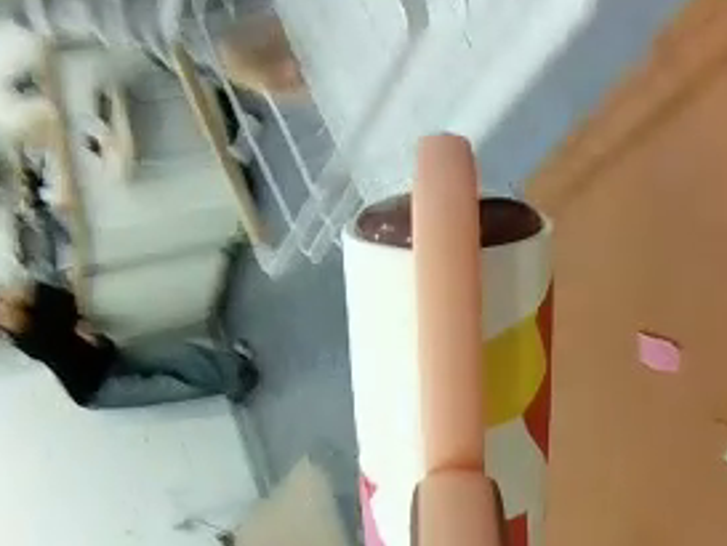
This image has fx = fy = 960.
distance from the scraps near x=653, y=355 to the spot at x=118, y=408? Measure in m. approx. 4.903 meters
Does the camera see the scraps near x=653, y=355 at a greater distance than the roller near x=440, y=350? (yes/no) yes
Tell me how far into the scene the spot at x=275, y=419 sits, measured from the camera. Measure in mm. approx. 4774 millimeters
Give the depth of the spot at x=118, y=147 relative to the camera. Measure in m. approx. 4.180 meters
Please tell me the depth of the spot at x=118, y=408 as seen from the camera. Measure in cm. approx. 520.9 centimeters
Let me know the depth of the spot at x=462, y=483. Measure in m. approx. 0.169 meters
